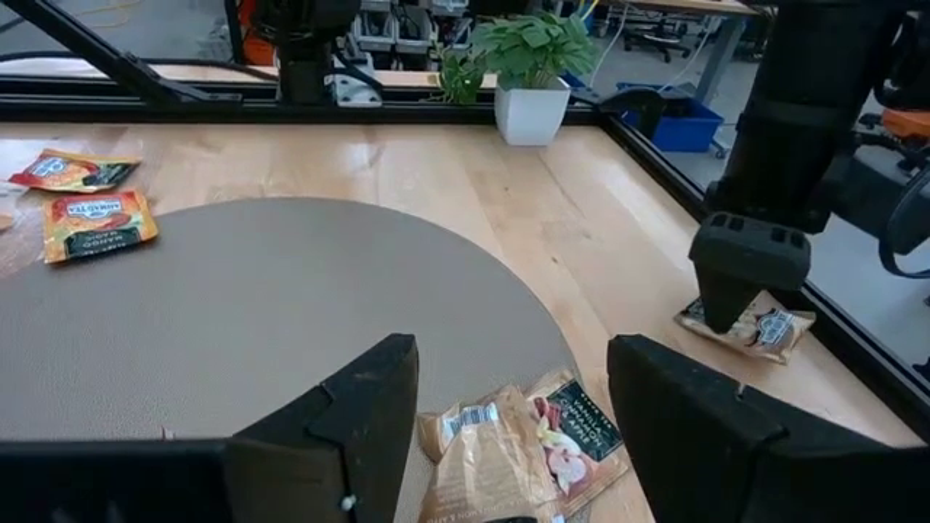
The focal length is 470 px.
Relative to the hand, does the orange-yellow tea sachet @ (98, 224) fall on the left or right?
Answer: I'd say left.
Along the approach direction, how far must the gripper still advance to reach the orange-yellow tea sachet @ (98, 224)?
Answer: Estimated 233 millimetres.
